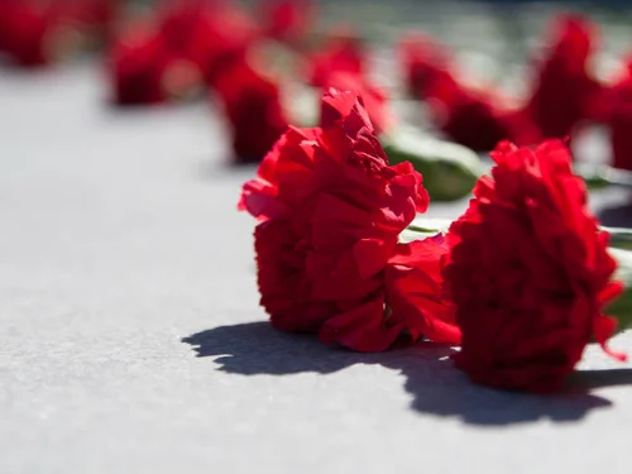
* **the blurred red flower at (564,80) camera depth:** 33.9 inches
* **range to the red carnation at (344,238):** 20.1 inches
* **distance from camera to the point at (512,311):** 18.8 inches
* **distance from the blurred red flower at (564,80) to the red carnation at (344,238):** 14.5 inches
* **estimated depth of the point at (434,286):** 20.2 inches
